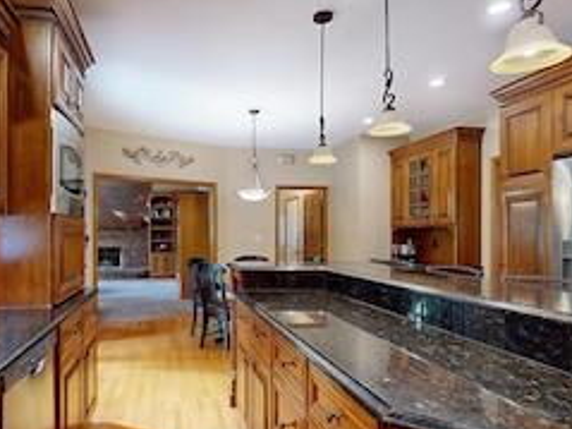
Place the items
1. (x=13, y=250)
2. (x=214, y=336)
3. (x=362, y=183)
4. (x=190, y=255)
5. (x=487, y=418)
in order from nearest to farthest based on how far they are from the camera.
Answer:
1. (x=487, y=418)
2. (x=13, y=250)
3. (x=214, y=336)
4. (x=362, y=183)
5. (x=190, y=255)

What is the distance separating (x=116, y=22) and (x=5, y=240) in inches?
67.3

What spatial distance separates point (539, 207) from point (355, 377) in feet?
9.94

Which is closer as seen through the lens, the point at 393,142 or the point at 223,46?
the point at 223,46

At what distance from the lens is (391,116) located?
3.13 metres

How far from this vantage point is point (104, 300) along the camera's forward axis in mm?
7719

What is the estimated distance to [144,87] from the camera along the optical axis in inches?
172

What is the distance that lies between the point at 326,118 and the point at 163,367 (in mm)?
3412

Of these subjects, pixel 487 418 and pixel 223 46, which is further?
pixel 223 46

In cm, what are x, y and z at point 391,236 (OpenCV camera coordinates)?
(130, 34, 670)

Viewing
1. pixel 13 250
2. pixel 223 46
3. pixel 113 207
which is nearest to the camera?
pixel 13 250

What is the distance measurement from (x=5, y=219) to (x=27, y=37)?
36.6 inches

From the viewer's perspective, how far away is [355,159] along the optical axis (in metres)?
6.78

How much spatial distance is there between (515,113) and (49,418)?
3814 mm

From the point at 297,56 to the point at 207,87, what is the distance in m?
1.08

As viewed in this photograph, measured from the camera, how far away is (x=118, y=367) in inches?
158

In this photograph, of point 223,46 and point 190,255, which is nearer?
point 223,46

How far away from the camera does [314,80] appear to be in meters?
4.40

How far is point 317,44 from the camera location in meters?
3.61

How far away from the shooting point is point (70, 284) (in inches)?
99.6

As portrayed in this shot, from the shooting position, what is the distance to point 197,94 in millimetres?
4662

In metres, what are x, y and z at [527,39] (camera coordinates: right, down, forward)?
(0.83, -0.62, 1.88)

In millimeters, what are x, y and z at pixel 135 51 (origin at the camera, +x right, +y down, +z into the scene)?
(-1247, -1258, 3518)
